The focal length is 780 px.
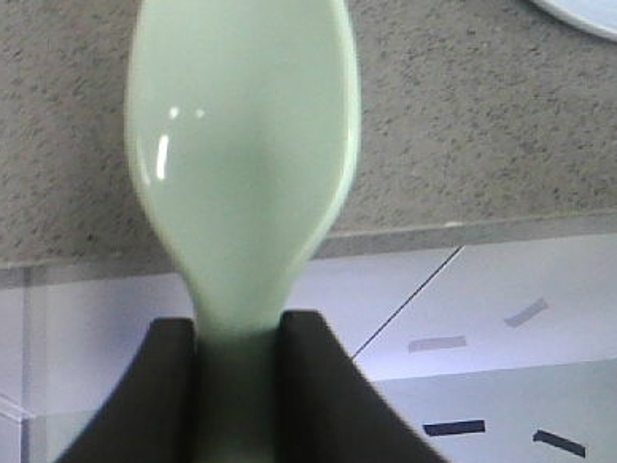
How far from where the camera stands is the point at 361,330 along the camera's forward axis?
74.7 centimetres

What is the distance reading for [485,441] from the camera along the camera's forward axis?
1241 mm

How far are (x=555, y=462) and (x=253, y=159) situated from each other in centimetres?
123.3

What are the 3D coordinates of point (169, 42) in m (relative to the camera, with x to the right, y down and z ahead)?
(-0.023, -0.031, 0.126)

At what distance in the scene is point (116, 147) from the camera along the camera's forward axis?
1.456 ft

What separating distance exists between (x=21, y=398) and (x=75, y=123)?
51.4cm

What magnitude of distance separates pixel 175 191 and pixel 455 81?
384mm

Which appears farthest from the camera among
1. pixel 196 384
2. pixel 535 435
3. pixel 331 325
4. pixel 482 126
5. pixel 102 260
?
pixel 535 435

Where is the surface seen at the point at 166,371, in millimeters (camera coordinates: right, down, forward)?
(-17, 17, 97)

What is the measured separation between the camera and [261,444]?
4.45 inches

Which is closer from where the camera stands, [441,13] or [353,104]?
[353,104]

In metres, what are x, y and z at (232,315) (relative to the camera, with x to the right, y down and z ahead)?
(-0.011, 0.012, 0.117)

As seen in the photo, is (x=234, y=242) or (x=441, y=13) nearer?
(x=234, y=242)

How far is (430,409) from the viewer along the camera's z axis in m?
1.242

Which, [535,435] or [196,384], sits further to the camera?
[535,435]

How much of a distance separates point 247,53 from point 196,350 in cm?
4.7

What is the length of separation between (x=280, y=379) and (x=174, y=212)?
32mm

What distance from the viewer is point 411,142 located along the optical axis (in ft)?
1.525

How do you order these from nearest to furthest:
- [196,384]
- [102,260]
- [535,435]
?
[196,384], [102,260], [535,435]

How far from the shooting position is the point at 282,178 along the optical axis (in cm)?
12.3

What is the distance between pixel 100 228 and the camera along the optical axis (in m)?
0.427

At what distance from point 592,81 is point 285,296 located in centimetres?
42.2

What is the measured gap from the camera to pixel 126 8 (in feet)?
1.560
